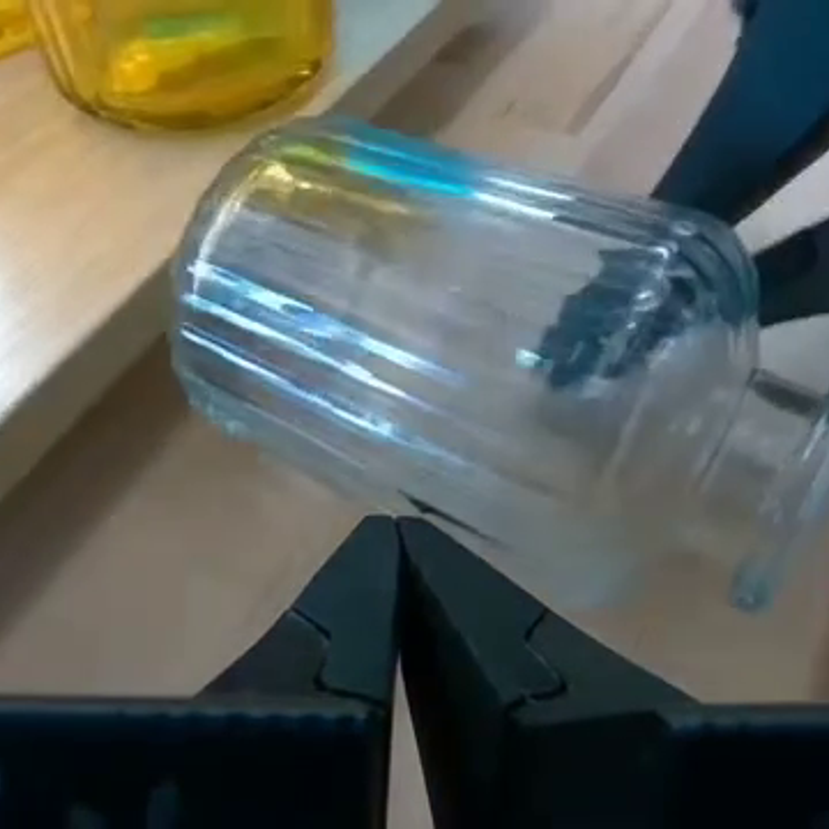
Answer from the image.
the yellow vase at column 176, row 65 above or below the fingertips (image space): above
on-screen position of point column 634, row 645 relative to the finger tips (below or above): below
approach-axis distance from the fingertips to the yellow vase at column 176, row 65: 0.061m
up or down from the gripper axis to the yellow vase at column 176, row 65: up
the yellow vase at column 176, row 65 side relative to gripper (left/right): left
